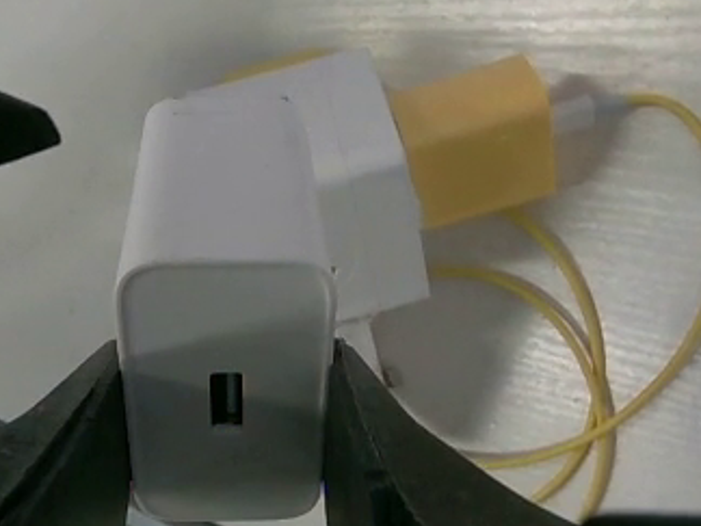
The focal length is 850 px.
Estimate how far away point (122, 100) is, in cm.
40.1
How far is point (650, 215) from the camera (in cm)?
25.2
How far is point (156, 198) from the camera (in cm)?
13.1
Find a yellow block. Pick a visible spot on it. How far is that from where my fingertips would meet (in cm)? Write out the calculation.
Where the fingertips would meet: pixel (229, 361), depth ≈ 14.9 cm
Yellow block: pixel (474, 128), depth ≈ 23.8 cm
Ahead = object depth - fingertip depth = 23.8 - 14.9 = 8.9 cm
Right of the fingertips ≈ 6.6 cm
Down from the fingertips ≈ -5.4 cm
Total distance = √(ahead² + right² + down²) = √(8.9² + 6.6² + (-5.4)²) = 12.3 cm
